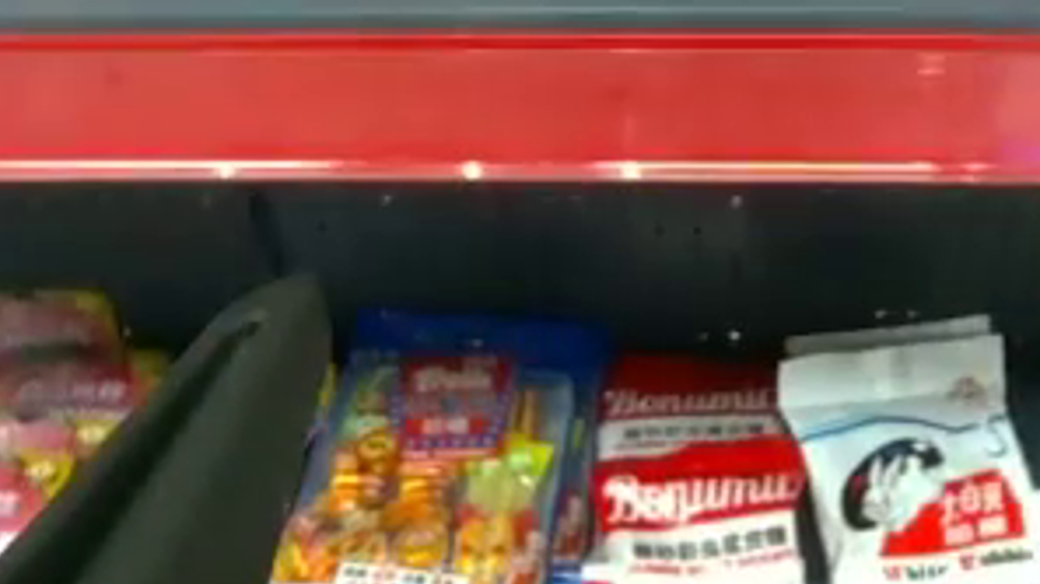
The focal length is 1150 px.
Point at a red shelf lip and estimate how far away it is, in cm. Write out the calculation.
Position in the image: (579, 106)
Opposite edges: (752, 180), (753, 33)
Size in the image = √((753 - 752)² + (180 - 33)²) = 147 px
Actual size ≈ 3.9 cm
Depth = focal length × actual size / size in the image = 1150 × 3.9 / 147 = 30.5 cm
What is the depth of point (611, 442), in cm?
70.3
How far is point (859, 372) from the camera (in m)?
0.692
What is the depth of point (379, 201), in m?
0.713
